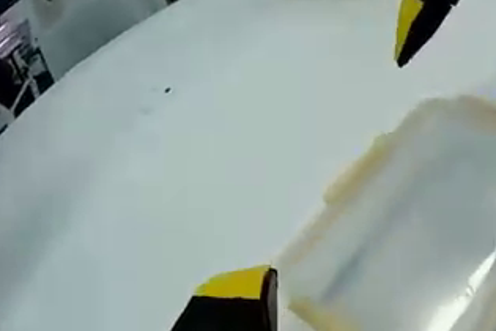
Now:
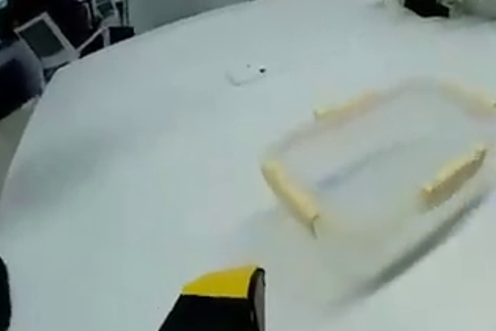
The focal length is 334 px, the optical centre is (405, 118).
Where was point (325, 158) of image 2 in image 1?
[235, 168]
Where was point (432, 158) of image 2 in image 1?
[336, 143]
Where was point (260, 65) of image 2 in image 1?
[172, 82]
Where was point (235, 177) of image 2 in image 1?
[161, 210]
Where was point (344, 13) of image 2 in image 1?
[244, 3]
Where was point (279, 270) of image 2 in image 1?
hidden
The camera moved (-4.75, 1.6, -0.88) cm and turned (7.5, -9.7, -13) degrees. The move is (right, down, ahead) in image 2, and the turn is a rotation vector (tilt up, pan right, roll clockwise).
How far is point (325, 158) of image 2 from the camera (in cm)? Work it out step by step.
Same point in image 1: (235, 168)
Lens distortion: too large to triangulate
Depth ~ 32.1 cm
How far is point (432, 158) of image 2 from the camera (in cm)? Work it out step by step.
Same point in image 1: (336, 143)
Lens distortion: small
Corrected for the turn = (336, 143) rotated by (-7.5, 9.7, 13) degrees = (384, 177)
Disparity in x = 384 - 432 = -48 px
Pixels from centre = 384 - 405 = -21 px
Depth = (focal length * move right - pixels from centre * move ahead) / disparity = (334 * (-4.75) - (-21) * (-0.88)) / (-48) = (-1586.5 - 18.48) / (-48) = -1604.98 / (-48) = 33.4 cm
